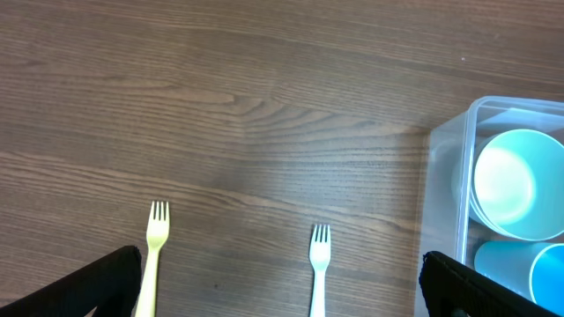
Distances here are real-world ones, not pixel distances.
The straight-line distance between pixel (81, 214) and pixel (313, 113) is thirty-one centimetres.
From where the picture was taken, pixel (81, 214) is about thirty-five centimetres away.
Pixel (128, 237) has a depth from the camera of thirty-five centimetres.
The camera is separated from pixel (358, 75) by thirty-eight centimetres.
